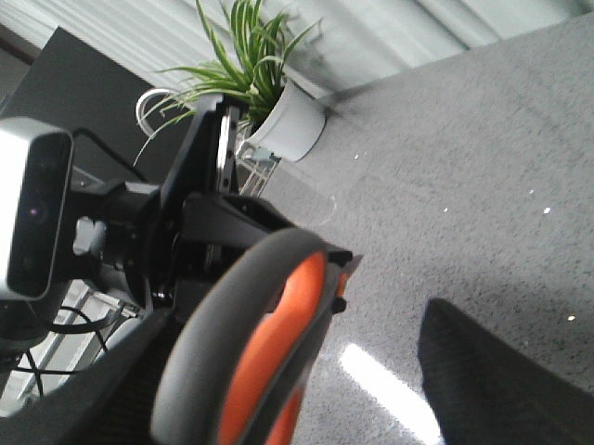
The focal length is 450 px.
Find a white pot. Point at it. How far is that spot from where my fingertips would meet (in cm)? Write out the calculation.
Where the fingertips would meet: at (303, 336), depth: about 11.7 cm
White pot: at (291, 129), depth: about 100.9 cm
Forward = object depth - fingertip depth = 100.9 - 11.7 = 89.2 cm
Right of the fingertips: about -2.0 cm
Down from the fingertips: about -21.7 cm
Distance = sqrt(forward^2 + right^2 + down^2) = sqrt(89.2^2 + (-2.0)^2 + (-21.7)^2) = 91.8 cm
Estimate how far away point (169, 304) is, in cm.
21.4
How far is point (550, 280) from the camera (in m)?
0.387
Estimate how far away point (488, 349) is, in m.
0.087
